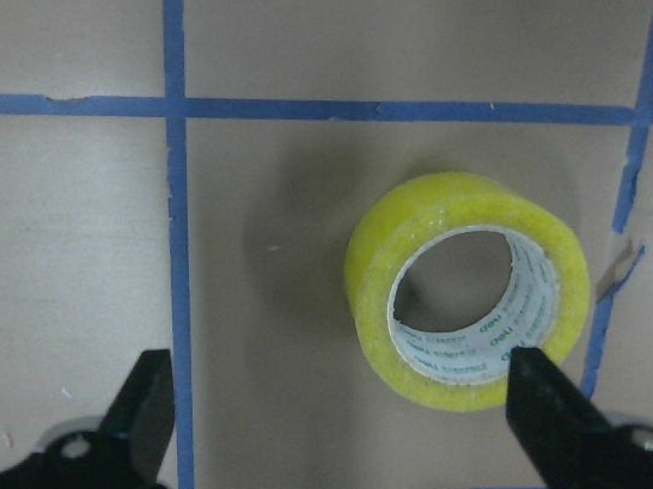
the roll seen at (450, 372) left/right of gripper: Right
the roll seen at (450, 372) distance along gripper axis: 11.3 cm
